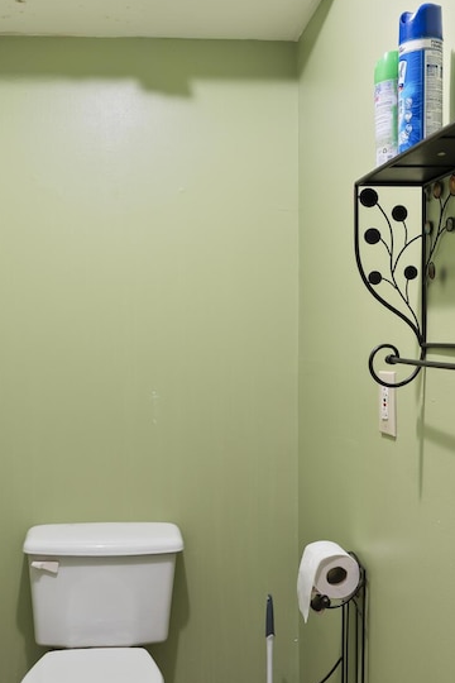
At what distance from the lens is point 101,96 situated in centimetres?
221

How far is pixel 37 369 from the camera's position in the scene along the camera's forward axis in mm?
2165

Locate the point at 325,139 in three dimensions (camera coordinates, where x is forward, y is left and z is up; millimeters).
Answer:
(1994, -260, 539)

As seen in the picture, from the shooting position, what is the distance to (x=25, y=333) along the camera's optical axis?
7.09 ft

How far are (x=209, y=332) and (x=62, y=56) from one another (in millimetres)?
940

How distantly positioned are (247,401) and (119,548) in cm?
59

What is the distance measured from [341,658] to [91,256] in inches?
51.3

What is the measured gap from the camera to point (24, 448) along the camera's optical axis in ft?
7.09

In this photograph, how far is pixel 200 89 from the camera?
225 centimetres

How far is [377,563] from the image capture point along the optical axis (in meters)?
1.60

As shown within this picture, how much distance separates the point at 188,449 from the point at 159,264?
57 cm

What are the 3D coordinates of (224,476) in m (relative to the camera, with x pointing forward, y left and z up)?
(2.25, 0.01, -0.42)

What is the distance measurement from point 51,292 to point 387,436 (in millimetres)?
1121

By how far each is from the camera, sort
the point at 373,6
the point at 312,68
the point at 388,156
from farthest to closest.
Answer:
the point at 312,68
the point at 373,6
the point at 388,156

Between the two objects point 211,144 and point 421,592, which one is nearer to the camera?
point 421,592

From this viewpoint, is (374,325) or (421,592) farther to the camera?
(374,325)

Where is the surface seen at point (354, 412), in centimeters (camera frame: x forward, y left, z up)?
(177, -30, -17)

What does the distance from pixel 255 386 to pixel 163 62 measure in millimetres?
1025

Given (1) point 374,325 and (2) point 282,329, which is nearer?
(1) point 374,325

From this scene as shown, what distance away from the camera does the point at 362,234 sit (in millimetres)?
1736

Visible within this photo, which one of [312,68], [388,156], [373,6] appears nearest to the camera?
[388,156]

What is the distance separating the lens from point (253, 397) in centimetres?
226

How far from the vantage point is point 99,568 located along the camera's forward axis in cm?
202
